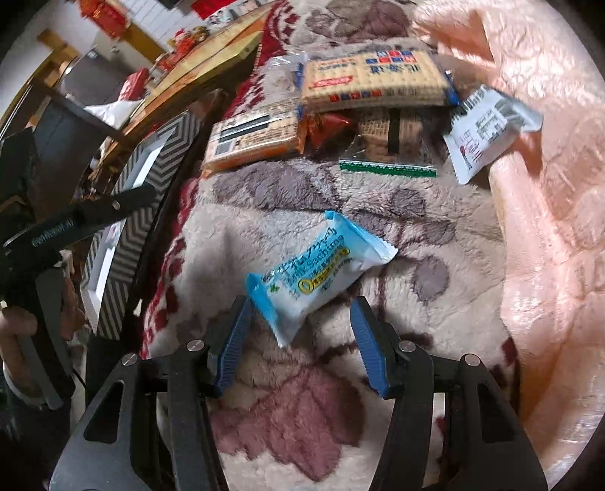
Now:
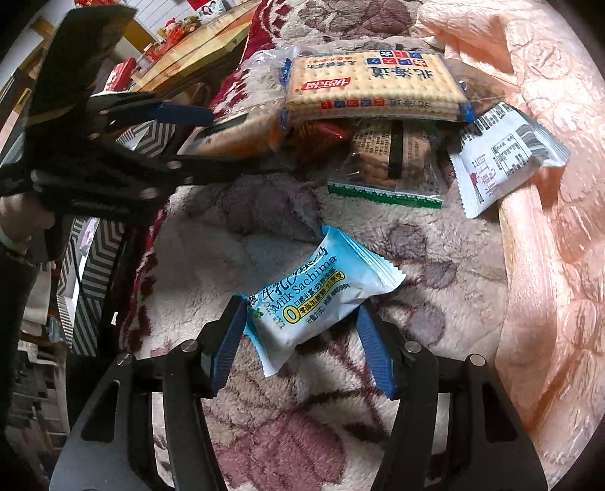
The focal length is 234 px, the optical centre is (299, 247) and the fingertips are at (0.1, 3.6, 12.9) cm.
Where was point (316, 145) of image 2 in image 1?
[328, 132]
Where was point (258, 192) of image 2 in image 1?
[281, 174]
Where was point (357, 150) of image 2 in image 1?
[361, 133]
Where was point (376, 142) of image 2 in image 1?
[377, 126]
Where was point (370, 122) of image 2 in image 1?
[372, 112]
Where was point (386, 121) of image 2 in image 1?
[385, 109]
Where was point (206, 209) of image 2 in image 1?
[234, 191]
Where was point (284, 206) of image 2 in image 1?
[303, 183]
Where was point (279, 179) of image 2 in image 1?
[298, 163]
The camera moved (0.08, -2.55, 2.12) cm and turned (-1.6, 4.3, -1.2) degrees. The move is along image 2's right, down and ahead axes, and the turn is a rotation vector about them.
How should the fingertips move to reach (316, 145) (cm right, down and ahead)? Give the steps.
Same point in image 1: (328, 132)
Lens distortion: too large to triangulate
Depth: about 12.6 cm
Right of the camera: about 1.0 cm
Down from the camera: about -5.9 cm
From the fingertips = (right, down, depth) - fingertips = (1.0, -5.9, 12.6) - (0.1, 3.6, 12.9) = (0.9, -9.5, -0.3) cm
Would the fingertips close on that exact spot? no
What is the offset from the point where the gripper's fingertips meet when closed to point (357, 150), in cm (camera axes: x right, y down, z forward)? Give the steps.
Same point in image 1: (361, 133)
Lens distortion: too large to triangulate
Depth: about 11.6 cm
Right of the camera: about 3.1 cm
Down from the camera: about -5.2 cm
From the fingertips = (right, down, depth) - fingertips = (3.1, -5.2, 11.6) - (0.1, 3.6, 12.9) = (3.0, -8.8, -1.3) cm
Would the fingertips close on that exact spot? no
